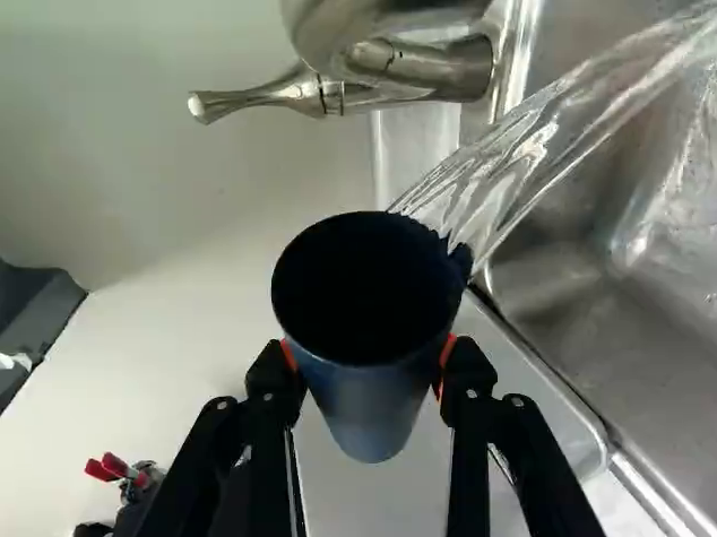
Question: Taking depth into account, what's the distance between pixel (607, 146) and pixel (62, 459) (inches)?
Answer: 40.6 in

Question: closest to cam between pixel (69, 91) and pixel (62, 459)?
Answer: pixel (69, 91)

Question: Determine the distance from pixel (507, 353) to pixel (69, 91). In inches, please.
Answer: 21.4 in

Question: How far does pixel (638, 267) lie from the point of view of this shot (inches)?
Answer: 13.5 in

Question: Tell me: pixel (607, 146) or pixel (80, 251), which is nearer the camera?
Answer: pixel (607, 146)

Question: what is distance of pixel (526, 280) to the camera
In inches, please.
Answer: 14.2 in

